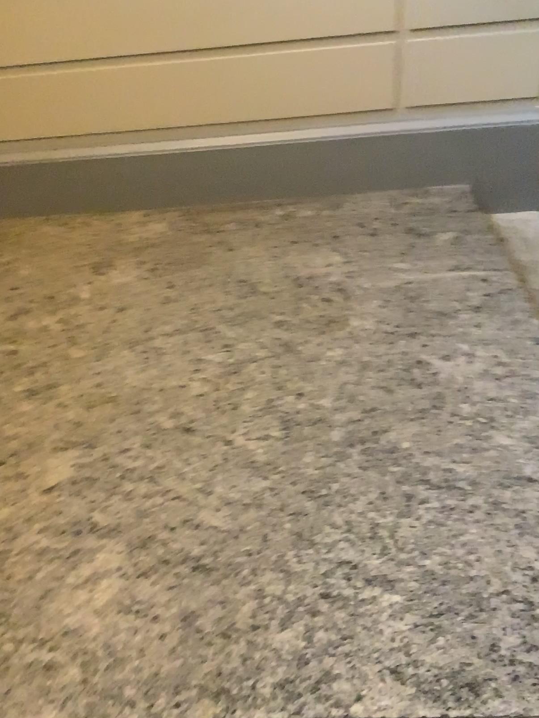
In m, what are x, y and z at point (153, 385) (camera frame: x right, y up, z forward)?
(-0.36, -0.08, 2.23)

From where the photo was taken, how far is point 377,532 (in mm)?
1697

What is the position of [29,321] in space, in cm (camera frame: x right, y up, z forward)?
(-87, 14, 259)

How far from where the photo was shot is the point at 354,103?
3.06 metres

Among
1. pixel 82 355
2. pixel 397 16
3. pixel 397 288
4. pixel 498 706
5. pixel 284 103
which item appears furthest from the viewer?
pixel 284 103

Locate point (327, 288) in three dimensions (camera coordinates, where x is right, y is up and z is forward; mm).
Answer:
(210, 257, 2613)

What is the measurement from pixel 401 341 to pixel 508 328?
345 mm

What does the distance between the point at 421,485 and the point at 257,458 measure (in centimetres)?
43

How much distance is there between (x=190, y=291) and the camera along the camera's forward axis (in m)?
2.67

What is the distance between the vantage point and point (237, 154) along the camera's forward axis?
10.4 feet

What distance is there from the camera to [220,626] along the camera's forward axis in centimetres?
153

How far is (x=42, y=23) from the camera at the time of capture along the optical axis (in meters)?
2.87

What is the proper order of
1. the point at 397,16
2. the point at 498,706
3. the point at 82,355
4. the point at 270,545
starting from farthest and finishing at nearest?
the point at 397,16 → the point at 82,355 → the point at 270,545 → the point at 498,706

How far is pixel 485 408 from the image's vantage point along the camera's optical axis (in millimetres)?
2020

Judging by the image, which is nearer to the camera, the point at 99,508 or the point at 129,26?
the point at 99,508

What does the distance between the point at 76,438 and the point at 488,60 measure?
2241 millimetres

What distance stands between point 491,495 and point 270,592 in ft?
1.96

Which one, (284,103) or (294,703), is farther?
(284,103)

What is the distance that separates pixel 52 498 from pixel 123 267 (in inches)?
48.8

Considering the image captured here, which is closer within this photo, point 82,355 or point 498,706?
point 498,706

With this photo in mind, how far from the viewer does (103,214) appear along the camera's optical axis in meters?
3.28

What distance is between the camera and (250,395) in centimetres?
215

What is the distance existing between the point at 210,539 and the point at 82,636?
14.2 inches
